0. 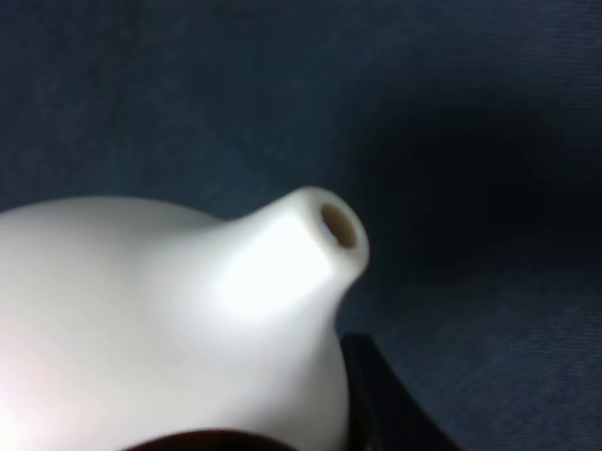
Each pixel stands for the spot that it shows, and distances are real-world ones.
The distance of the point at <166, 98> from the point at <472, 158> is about 12.8 centimetres.
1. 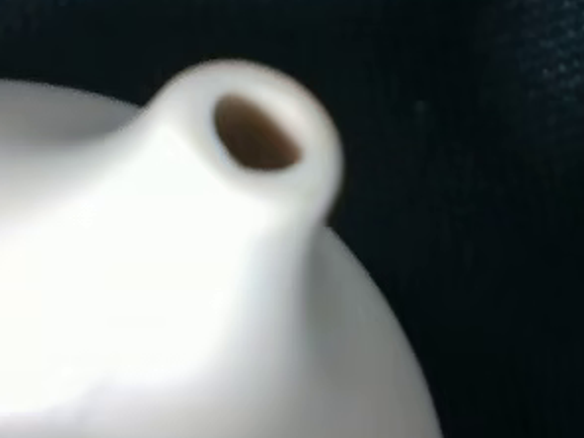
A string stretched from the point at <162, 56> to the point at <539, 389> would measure 5.9 centimetres.
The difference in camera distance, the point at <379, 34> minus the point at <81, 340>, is 5.3 centimetres.
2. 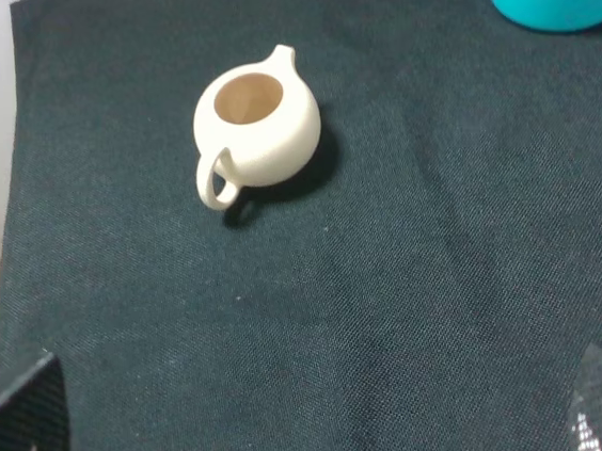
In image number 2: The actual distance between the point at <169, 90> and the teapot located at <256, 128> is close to 14.6 centimetres.
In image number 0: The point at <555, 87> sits 23.2 centimetres from the camera.
